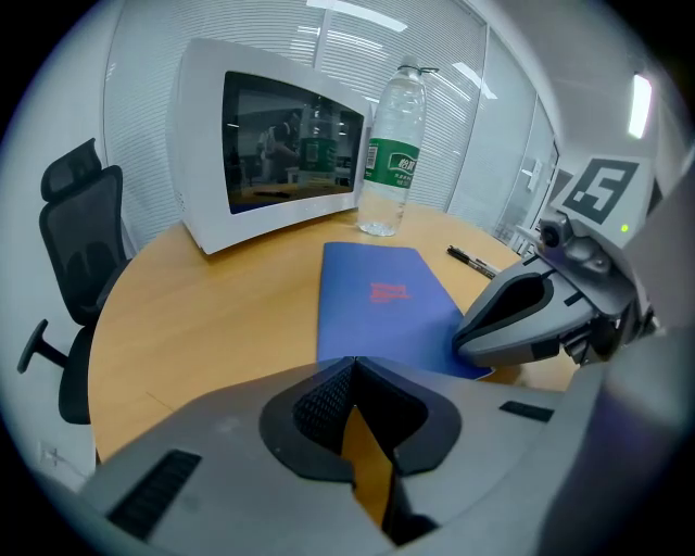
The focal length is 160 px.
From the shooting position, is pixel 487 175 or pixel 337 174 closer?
pixel 337 174

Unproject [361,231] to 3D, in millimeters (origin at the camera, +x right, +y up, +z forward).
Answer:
(19, 86, 305)

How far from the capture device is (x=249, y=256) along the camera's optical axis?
0.195 metres

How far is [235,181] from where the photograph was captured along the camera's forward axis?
0.487ft

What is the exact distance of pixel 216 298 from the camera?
0.446 ft

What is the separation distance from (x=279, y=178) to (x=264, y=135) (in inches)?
2.37

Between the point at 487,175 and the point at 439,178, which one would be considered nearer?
the point at 439,178

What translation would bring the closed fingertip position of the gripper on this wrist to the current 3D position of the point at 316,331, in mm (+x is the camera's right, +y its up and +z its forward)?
(-36, 9, 18)

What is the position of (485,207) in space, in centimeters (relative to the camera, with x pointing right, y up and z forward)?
(138.7, 71.0, 132.8)

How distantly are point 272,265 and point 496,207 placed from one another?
2.246m

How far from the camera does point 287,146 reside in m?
0.176

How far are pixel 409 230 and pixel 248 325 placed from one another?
0.352 meters

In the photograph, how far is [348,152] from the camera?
0.897 ft

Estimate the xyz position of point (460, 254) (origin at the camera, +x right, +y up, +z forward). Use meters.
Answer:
(0.207, 0.042, 0.274)

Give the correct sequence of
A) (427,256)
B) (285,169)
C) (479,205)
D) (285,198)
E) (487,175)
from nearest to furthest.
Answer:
(285,169) → (285,198) → (427,256) → (487,175) → (479,205)

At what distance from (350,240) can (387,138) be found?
0.564ft

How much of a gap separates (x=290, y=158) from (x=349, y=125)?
144 mm

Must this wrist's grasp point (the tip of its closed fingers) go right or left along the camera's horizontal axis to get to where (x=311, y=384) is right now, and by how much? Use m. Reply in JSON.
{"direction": "left", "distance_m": 0.026}

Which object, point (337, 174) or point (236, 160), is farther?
point (337, 174)

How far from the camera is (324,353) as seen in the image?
0.113 meters

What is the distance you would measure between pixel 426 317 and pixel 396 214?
200 millimetres

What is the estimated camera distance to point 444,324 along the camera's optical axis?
0.150m

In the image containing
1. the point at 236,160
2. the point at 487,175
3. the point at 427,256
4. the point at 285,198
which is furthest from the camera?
the point at 487,175

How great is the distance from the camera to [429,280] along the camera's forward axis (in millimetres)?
206

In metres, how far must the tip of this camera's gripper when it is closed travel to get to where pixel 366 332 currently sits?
0.024

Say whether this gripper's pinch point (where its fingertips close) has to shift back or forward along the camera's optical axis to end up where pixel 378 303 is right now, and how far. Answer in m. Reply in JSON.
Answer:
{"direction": "forward", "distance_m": 0.051}

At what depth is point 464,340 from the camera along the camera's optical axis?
0.352ft
